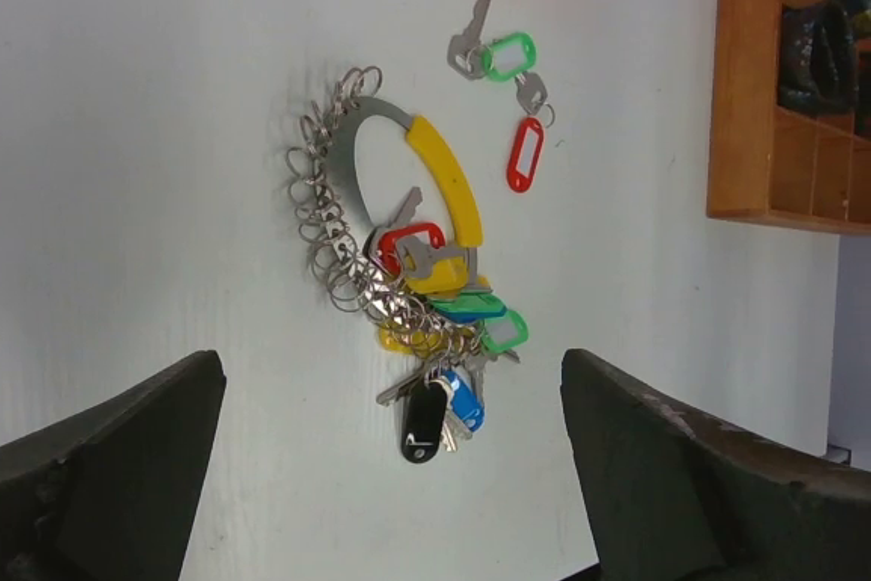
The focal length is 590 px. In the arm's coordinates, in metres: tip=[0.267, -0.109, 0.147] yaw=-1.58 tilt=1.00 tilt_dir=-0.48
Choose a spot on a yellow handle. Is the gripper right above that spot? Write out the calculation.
Yellow handle: pixel (426, 142)
Going straight down, the gripper lands at: (213, 321)
Offset right in the picture ≈ 0.116 m
Offset up in the picture ≈ 0.091 m
Picture right, in the arm's axes = (cos(yaw), sin(yaw)) = (cos(-1.58), sin(-1.58)) = (-0.009, -1.000)
Picture up, in the arm's axes = (-sin(yaw), cos(yaw)) = (1.000, -0.009)
Move = offset right · picture right + offset up · picture up = 0.116 · (-0.009, -1.000) + 0.091 · (1.000, -0.009) = (0.090, -0.117) m
Target = tip + move = (0.267, -0.109) + (0.090, -0.117) = (0.357, -0.226) m
Distance to move = √(0.090² + (-0.117)²) = 0.148 m
Lined up (within 0.02 m)? 0.148 ≥ 0.02, so no
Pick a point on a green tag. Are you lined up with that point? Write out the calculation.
Green tag: pixel (510, 56)
Going straight down, the gripper lands at: (213, 321)
Offset right in the picture ≈ 0.180 m
Offset up in the picture ≈ 0.151 m
Picture right, in the arm's axes = (cos(yaw), sin(yaw)) = (cos(-1.58), sin(-1.58)) = (-0.009, -1.000)
Picture up, in the arm's axes = (-sin(yaw), cos(yaw)) = (1.000, -0.009)
Move = offset right · picture right + offset up · picture up = 0.180 · (-0.009, -1.000) + 0.151 · (1.000, -0.009) = (0.149, -0.181) m
Target = tip + move = (0.267, -0.109) + (0.149, -0.181) = (0.416, -0.290) m
Distance to move = √(0.149² + (-0.181)²) = 0.234 m
Lined up (within 0.02 m)? 0.234 ≥ 0.02, so no
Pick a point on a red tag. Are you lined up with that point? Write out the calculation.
Red tag: pixel (530, 135)
Going straight down, the gripper lands at: (213, 321)
Offset right in the picture ≈ 0.199 m
Offset up in the picture ≈ 0.106 m
Picture right, in the arm's axes = (cos(yaw), sin(yaw)) = (cos(-1.58), sin(-1.58)) = (-0.009, -1.000)
Picture up, in the arm's axes = (-sin(yaw), cos(yaw)) = (1.000, -0.009)
Move = offset right · picture right + offset up · picture up = 0.199 · (-0.009, -1.000) + 0.106 · (1.000, -0.009) = (0.104, -0.200) m
Target = tip + move = (0.267, -0.109) + (0.104, -0.200) = (0.371, -0.309) m
Distance to move = √(0.104² + (-0.200)²) = 0.225 m
Lined up (within 0.02 m)? 0.225 ≥ 0.02, so no
